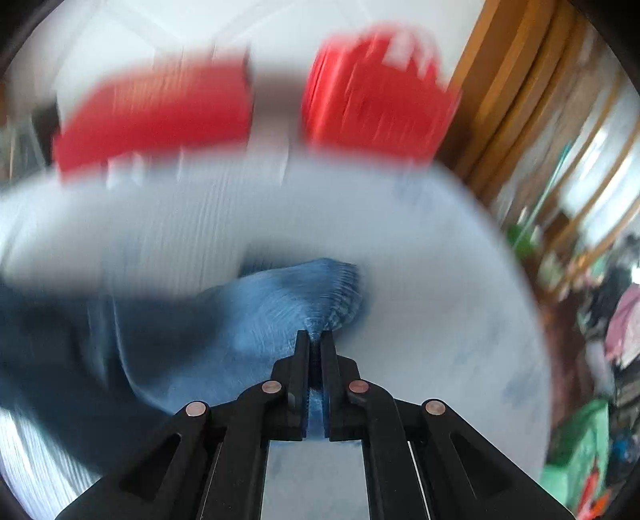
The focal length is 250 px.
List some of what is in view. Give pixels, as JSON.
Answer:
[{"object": "lighter blue denim", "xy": [280, 304]}]

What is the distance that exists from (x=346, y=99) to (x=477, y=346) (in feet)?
1.514

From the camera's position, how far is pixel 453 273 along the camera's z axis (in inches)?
14.52

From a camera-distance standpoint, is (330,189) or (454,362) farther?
(330,189)

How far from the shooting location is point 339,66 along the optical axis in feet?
0.988

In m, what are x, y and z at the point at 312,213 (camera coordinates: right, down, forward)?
(-0.009, -0.089, 0.366)

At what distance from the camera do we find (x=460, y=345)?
29.5 centimetres

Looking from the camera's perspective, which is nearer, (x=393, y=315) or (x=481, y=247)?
(x=393, y=315)

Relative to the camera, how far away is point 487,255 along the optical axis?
0.426 metres

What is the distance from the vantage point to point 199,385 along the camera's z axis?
16.7 cm

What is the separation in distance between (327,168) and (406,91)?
8.81 inches

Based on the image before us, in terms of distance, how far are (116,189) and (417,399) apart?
56.4 centimetres

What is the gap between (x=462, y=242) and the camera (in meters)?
0.424

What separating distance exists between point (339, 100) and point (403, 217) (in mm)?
244

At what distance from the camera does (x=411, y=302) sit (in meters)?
0.318

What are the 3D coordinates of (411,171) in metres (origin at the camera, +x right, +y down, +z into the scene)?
(0.223, -0.241, 0.525)

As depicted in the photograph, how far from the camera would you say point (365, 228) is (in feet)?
1.228
